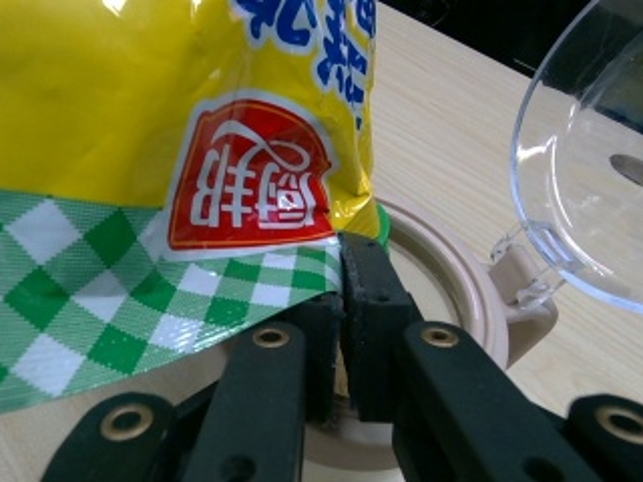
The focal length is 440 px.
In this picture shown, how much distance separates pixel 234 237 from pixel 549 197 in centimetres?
8.8

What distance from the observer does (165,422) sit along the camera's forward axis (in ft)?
0.181

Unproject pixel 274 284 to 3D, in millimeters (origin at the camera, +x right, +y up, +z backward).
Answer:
(-9, -8, -82)

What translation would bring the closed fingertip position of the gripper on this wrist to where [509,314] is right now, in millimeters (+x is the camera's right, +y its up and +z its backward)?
(50, -12, -10)

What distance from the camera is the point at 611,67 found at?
0.388ft

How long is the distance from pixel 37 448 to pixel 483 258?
24.3 cm

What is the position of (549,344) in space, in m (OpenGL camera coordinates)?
(0.120, -0.055, -0.238)

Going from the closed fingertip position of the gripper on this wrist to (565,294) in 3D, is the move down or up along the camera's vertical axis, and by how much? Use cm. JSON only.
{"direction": "down", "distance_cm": 2.3}

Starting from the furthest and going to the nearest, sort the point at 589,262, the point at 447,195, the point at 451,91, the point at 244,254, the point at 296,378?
the point at 451,91 → the point at 447,195 → the point at 589,262 → the point at 244,254 → the point at 296,378

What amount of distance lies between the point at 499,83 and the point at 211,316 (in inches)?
18.68

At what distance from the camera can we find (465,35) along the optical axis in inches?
71.38

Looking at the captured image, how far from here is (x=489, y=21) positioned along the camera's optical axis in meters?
1.705

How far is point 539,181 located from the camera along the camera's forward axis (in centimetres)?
12.4

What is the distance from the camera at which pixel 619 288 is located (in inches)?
4.15

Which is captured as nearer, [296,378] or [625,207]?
[296,378]

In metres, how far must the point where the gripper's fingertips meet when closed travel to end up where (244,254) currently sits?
0.031

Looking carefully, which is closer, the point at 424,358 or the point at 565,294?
the point at 424,358

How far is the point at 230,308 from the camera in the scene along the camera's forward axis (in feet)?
0.249

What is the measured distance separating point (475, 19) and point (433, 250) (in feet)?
6.373

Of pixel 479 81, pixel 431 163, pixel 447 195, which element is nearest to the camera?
pixel 447 195

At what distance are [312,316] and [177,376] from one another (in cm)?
12.1

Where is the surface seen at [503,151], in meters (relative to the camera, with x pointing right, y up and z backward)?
(0.148, 0.073, -0.367)

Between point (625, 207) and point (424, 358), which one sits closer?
point (424, 358)

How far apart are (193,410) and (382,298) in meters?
0.036

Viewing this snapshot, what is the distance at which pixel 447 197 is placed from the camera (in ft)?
1.005

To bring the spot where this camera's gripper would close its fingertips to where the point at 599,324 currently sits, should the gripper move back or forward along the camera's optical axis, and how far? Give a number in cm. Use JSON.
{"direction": "forward", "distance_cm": 14.4}

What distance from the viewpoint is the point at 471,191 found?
0.318 m
